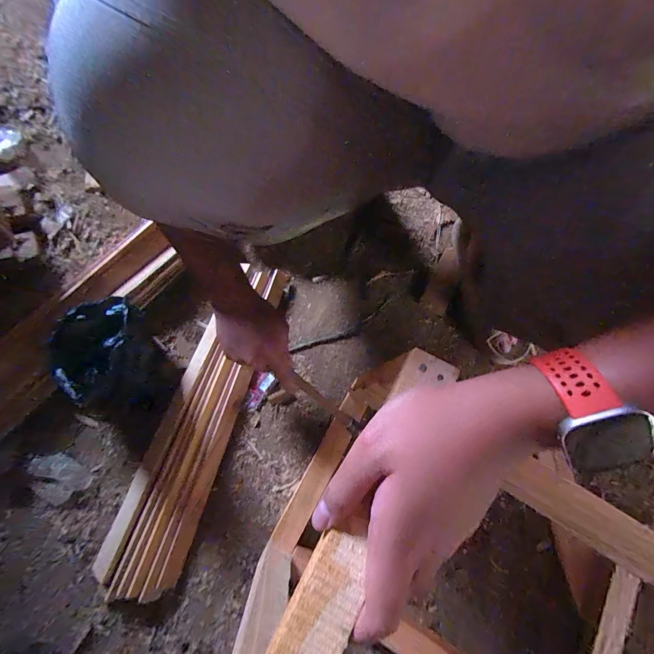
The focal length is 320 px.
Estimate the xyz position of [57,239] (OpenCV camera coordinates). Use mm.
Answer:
(-496, -160, 589)

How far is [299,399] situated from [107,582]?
369mm

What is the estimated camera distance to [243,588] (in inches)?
19.17

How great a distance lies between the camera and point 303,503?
49.0cm

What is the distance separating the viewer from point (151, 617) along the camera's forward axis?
45.8cm

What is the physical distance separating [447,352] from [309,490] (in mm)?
340

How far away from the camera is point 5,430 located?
1.573ft

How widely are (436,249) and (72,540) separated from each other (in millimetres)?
792

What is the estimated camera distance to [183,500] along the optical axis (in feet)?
1.606

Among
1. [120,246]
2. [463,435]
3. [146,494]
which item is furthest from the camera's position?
[120,246]

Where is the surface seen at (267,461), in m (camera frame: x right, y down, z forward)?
(-0.099, 0.224, 0.531)

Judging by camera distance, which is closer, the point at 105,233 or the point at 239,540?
the point at 239,540

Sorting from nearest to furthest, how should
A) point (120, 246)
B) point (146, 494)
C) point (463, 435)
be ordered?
point (463, 435)
point (146, 494)
point (120, 246)

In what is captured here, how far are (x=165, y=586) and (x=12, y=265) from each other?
576 millimetres

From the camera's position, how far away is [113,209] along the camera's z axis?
60.6 centimetres

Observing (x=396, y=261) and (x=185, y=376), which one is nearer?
(x=185, y=376)

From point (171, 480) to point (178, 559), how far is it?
0.112 meters

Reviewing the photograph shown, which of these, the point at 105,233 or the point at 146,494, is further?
the point at 105,233

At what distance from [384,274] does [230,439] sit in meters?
0.404

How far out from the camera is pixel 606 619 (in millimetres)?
479

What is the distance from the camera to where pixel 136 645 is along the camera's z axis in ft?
1.500

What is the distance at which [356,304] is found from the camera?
59.6 centimetres

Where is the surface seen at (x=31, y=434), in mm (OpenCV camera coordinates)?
(-467, 169, 506)
